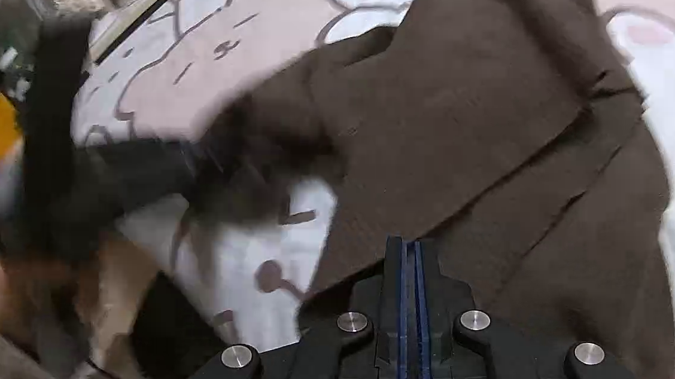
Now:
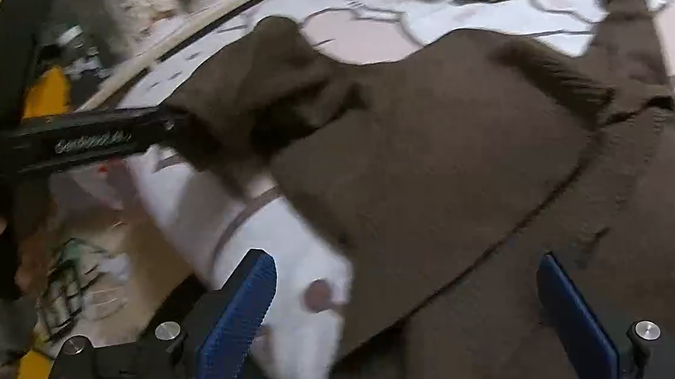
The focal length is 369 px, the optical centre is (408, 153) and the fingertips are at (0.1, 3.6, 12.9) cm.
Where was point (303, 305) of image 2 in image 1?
[257, 285]
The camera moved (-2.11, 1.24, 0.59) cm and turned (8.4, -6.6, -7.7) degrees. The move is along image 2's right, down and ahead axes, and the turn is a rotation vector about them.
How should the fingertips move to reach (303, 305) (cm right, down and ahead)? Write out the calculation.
Match in image 1: (257, 285)
Lens distortion: too large to triangulate
Depth by eye: about 19.1 cm
Right of the camera: about -6.0 cm
Down from the camera: about 8.6 cm
Offset = (right, down, depth) - fingertips = (-6.0, 8.6, 19.1) - (0.1, 3.6, 12.9) = (-6.1, 5.0, 6.2) cm
If I closed now, would that point be between the fingertips? no
